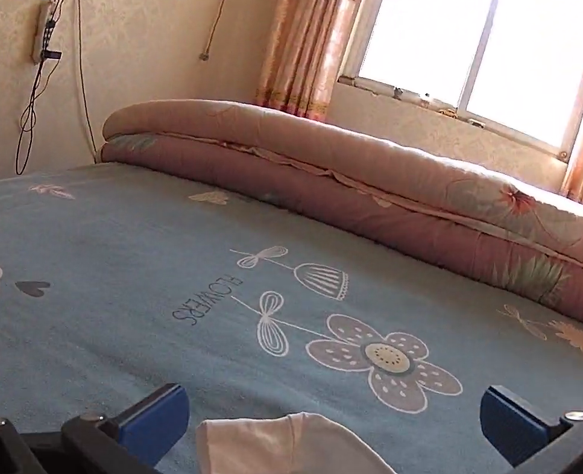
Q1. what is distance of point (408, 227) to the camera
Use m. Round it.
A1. 0.90 metres

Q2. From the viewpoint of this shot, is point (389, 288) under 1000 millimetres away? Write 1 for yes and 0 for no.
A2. 1

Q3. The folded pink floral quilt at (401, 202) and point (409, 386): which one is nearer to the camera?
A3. point (409, 386)

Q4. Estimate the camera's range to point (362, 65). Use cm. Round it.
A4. 255 centimetres

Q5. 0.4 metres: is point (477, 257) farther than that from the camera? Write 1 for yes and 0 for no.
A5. 1

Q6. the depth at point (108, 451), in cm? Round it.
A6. 8 centimetres

